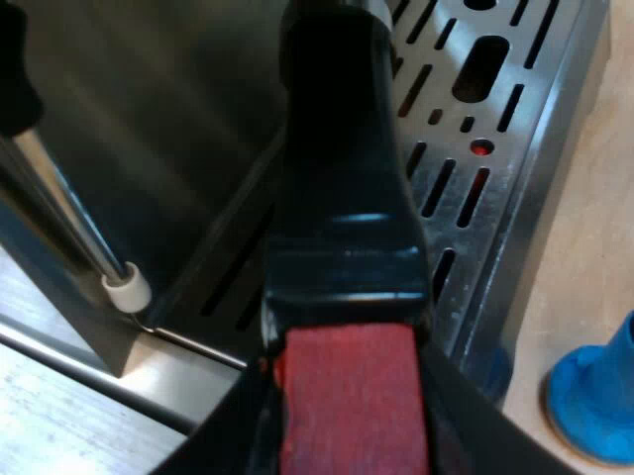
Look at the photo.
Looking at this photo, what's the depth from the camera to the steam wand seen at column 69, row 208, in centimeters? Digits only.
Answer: 17.2
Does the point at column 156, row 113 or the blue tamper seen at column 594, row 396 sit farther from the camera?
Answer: blue tamper seen at column 594, row 396
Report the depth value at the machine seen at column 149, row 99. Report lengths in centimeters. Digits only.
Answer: 19.9
